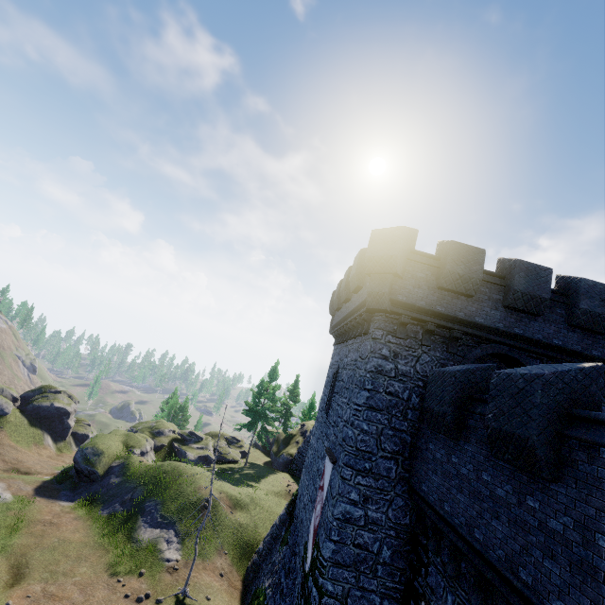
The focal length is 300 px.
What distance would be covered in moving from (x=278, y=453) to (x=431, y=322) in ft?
115

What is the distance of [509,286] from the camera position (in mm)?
11211

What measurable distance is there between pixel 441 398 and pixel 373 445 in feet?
10.7

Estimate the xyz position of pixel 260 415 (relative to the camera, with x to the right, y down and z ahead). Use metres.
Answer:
(-4.98, 13.37, 35.81)

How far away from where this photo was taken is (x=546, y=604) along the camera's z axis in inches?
191

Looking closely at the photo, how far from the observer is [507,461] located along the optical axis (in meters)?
6.07

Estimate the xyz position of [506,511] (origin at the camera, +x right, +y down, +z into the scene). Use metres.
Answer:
(4.11, 4.23, 6.11)

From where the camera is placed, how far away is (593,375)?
5641 millimetres

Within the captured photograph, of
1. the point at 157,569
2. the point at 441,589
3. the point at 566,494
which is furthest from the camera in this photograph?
the point at 157,569

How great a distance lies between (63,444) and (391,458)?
43.7m

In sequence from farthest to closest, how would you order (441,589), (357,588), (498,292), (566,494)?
(498,292) > (357,588) > (441,589) > (566,494)

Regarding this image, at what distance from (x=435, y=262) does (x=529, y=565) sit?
8.79 metres

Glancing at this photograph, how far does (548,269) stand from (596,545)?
952 cm

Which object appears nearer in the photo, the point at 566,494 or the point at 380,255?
the point at 566,494

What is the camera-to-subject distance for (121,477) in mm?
22859

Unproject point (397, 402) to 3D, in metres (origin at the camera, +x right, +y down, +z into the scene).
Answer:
(3.41, 3.58, 10.85)

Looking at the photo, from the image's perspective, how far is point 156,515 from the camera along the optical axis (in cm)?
1906

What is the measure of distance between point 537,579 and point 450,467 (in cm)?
313

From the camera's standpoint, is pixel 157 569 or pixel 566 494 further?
pixel 157 569

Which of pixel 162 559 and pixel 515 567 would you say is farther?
pixel 162 559

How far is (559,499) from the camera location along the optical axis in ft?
16.9

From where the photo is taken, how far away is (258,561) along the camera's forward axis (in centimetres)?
1786

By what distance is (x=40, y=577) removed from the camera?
14031mm
